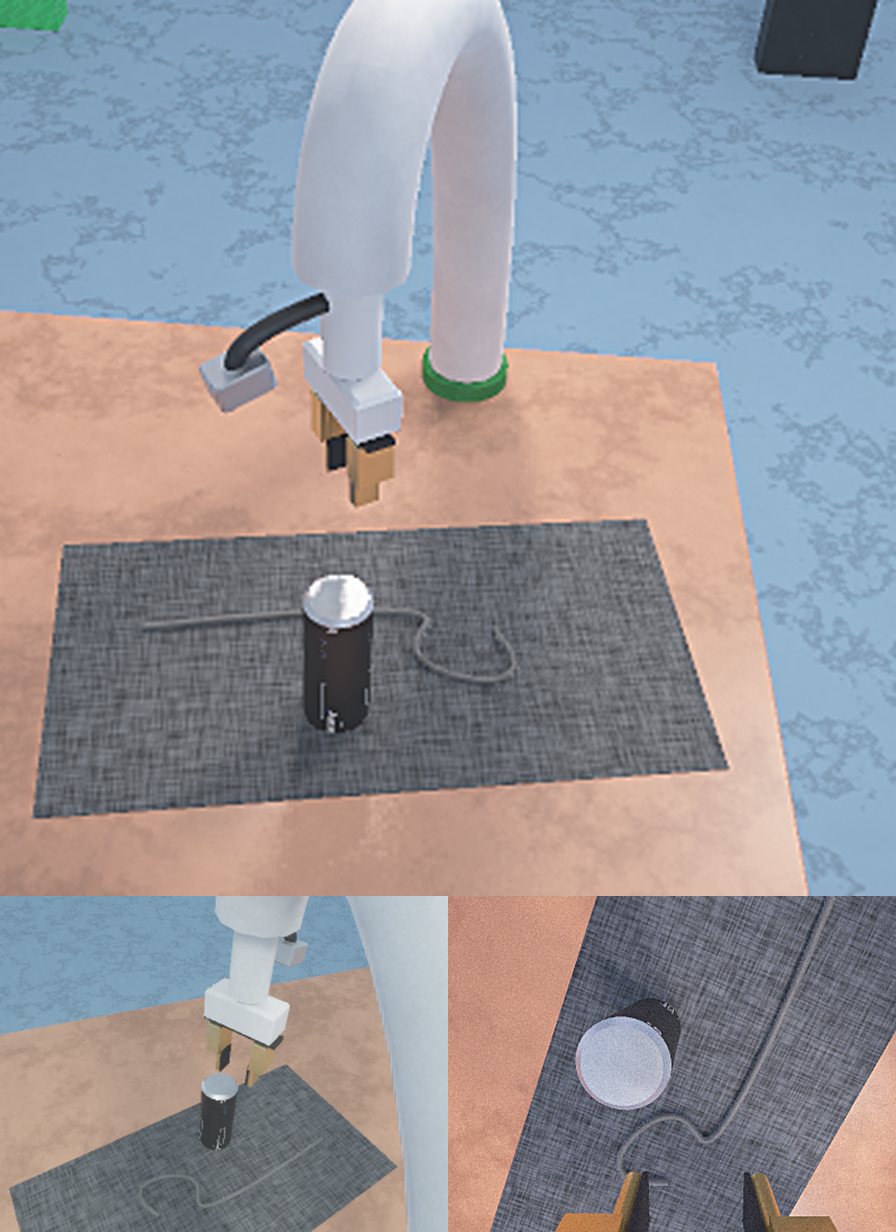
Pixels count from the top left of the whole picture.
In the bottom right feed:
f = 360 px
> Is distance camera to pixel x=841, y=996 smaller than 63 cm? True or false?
true
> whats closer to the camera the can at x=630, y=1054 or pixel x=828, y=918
the can at x=630, y=1054
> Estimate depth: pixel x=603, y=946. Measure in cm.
approximately 30.7 cm
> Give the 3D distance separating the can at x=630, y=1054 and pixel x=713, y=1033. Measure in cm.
approximately 14.4 cm
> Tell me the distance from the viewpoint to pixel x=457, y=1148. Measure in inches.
approximately 14.5 in
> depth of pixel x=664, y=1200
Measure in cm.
approximately 36.8 cm
